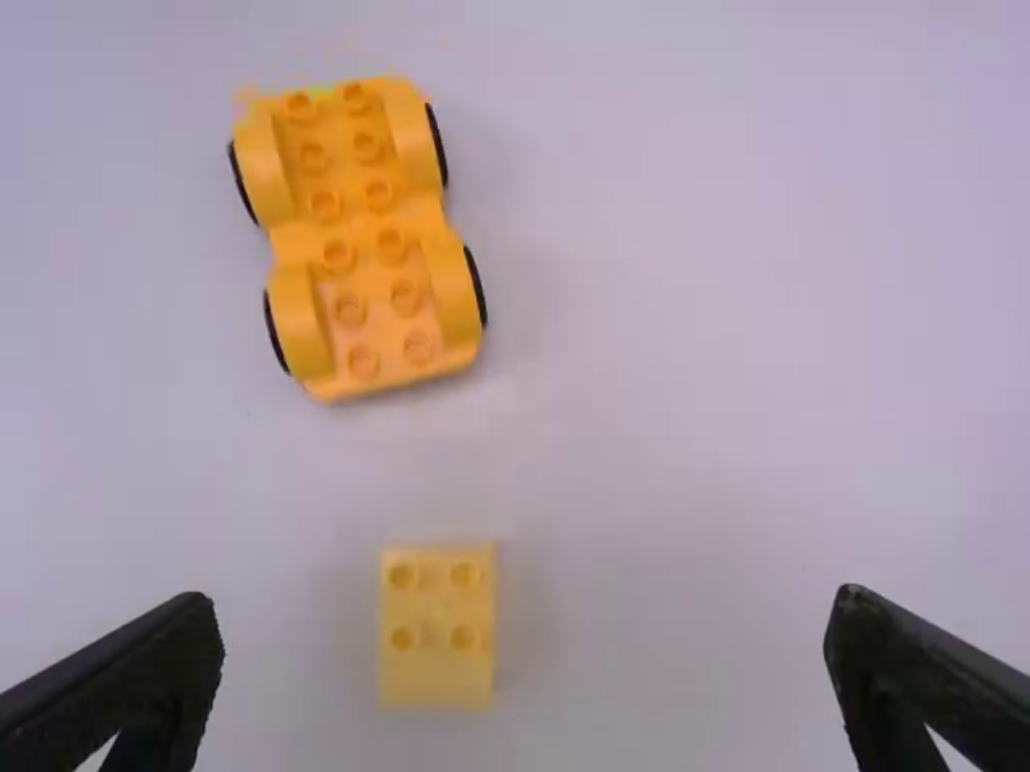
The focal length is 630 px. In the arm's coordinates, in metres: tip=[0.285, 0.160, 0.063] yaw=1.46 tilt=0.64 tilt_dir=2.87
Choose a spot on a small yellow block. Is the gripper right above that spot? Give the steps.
Small yellow block: at (436, 629)
Going straight down, the gripper lands at: (488, 574)
Gap right in the image ≈ -0.013 m
Gap up in the image ≈ -0.015 m
Image right, in the arm's axes = (cos(yaw), sin(yaw)) = (cos(1.46), sin(1.46)) = (0.111, 0.994)
Image up, in the arm's axes = (-sin(yaw), cos(yaw)) = (-0.994, 0.111)
Move = gap right × image right + gap up × image up = -0.013 × (0.111, 0.994) + (-0.015) × (-0.994, 0.111) = (0.013, -0.015) m
Goal = tip + move = (0.285, 0.160) + (0.013, -0.015) = (0.298, 0.145) m
Distance to move = √(0.013² + (-0.015)²) = 0.01985 m
Lined up (within 0.02 m)? 0.01985 < 0.02, so yes
